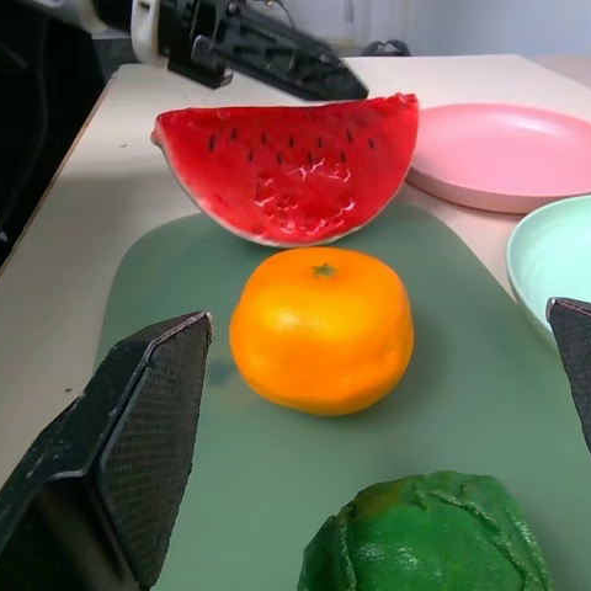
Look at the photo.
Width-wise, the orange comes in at 6.8 cm.
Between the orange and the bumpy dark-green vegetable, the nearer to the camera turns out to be the bumpy dark-green vegetable.
